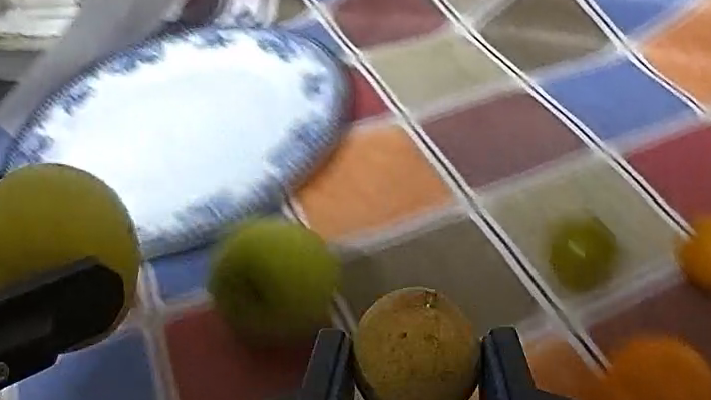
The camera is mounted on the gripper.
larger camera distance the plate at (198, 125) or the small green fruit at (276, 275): the plate
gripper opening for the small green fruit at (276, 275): 4.5 centimetres
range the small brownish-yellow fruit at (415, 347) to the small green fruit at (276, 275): 11.3 centimetres
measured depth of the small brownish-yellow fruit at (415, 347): 10.6 centimetres
